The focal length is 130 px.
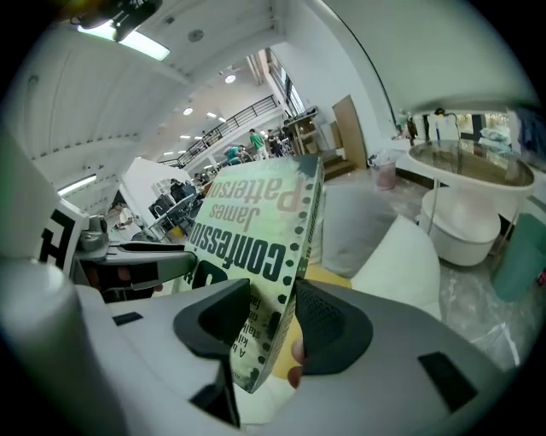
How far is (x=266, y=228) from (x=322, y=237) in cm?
40.5

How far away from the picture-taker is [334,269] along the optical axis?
40.3 cm

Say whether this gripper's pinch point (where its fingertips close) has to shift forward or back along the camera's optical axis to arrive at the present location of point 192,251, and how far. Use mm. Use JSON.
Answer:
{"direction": "forward", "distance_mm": 44}

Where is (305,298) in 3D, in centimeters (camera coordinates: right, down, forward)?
(2.3, 5.7, 7.7)

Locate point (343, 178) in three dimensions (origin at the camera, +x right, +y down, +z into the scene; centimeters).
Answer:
(96.7, -50.5, 156.3)

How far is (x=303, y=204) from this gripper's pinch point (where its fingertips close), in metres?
0.072

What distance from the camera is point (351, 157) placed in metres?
1.760

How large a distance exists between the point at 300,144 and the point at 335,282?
95.22 inches

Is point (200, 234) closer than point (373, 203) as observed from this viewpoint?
Yes

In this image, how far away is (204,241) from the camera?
14.9 cm

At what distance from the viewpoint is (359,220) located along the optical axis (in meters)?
0.352

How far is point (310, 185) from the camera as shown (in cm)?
11.3

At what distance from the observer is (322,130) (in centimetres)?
200.8

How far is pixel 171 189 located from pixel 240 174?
180.61 inches

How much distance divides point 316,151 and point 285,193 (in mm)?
3286

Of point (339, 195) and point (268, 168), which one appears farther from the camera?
point (339, 195)

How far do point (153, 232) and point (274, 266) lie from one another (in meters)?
4.647

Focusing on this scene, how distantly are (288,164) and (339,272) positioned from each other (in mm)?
418

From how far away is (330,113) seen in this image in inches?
68.67

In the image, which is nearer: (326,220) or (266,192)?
(266,192)

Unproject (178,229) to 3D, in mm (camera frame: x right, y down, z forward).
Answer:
(-2541, 380, 3042)

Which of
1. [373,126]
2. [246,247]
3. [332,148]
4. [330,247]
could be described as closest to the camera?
[246,247]

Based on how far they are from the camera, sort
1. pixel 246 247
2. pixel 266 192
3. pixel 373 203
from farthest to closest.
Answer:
pixel 373 203 → pixel 266 192 → pixel 246 247

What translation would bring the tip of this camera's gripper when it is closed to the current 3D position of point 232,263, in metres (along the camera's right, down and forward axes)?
(-0.031, -0.006, 0.012)

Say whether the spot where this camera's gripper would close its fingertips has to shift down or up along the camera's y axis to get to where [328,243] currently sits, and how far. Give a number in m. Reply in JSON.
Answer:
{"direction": "down", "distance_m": 0.046}

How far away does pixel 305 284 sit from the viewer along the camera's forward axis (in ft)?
0.274

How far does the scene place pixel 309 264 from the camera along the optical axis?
488 mm
